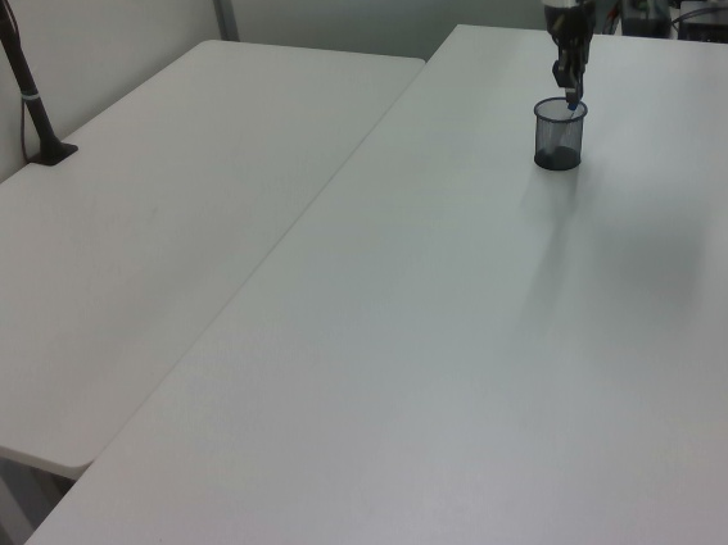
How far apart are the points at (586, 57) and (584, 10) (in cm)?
10.6
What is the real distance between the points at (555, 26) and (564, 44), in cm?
3.1
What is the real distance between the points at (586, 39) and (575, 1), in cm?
9.9
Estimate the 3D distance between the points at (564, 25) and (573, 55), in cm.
5.5
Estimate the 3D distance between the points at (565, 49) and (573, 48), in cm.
1.2
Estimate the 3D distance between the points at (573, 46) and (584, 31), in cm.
3.0
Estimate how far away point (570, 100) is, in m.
1.263
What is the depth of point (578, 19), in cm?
115.2
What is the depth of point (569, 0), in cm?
112.4
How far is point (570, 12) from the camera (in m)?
1.147
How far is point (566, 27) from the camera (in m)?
1.160
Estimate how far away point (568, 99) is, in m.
1.262
